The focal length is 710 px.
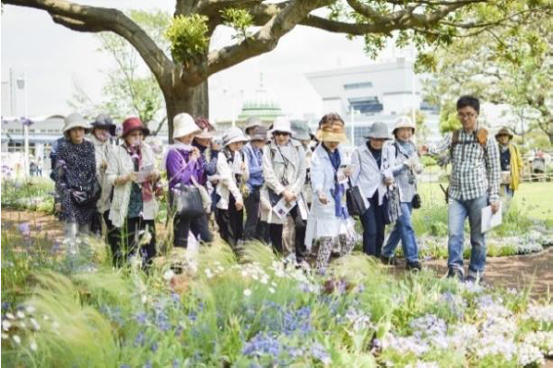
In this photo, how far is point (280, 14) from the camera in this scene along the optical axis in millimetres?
9469

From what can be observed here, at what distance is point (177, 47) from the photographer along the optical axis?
9.07m

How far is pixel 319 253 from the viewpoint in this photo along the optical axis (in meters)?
7.29

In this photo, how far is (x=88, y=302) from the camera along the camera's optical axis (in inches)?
193

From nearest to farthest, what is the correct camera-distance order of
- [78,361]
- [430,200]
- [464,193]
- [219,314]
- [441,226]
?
[78,361] < [219,314] < [464,193] < [441,226] < [430,200]

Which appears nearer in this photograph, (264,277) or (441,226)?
(264,277)

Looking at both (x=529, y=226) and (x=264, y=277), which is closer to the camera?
(x=264, y=277)

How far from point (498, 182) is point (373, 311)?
2845 mm

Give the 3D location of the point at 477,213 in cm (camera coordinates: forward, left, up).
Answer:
(724, -204, -30)

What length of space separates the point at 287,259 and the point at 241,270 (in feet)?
1.64

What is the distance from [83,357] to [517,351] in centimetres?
294

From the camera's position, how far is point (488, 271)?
8.65 meters

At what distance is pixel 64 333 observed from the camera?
364 centimetres

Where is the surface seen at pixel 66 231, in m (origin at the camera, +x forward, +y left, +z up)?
(7.48, 2.20, -0.49)

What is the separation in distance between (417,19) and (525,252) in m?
3.96

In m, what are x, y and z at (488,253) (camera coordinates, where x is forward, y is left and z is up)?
(9.85, -2.92, -0.95)

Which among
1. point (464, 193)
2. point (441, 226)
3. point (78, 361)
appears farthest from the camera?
point (441, 226)

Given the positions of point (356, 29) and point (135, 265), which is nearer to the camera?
point (135, 265)

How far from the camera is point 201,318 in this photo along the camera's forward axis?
14.2 ft

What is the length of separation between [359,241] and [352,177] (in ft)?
5.89

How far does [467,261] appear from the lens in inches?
369

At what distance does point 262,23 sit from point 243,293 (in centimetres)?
852

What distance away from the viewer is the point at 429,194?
2114cm
